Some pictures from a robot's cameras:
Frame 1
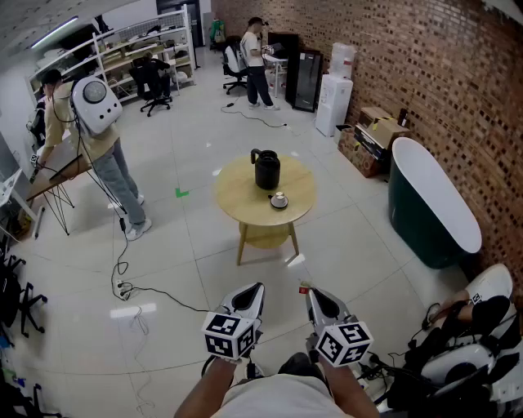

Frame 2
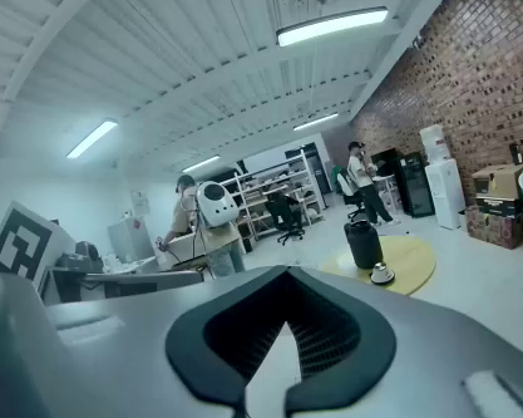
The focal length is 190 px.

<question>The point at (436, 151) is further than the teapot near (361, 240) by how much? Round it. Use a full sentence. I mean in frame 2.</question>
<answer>The additional distance from the camera to the point at (436, 151), beyond the teapot near (361, 240), is 0.9 m.</answer>
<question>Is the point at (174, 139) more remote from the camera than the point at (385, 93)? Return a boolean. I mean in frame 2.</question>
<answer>true</answer>
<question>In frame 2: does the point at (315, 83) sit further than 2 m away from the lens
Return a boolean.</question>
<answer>true</answer>
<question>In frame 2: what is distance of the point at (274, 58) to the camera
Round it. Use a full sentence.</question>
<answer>The point at (274, 58) has a depth from the camera of 1.9 m.</answer>
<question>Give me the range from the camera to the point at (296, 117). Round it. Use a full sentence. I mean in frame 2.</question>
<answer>The range from the camera to the point at (296, 117) is 4.6 m.</answer>
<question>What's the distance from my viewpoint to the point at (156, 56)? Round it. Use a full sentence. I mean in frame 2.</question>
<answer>The point at (156, 56) has a depth from the camera of 1.6 m.</answer>
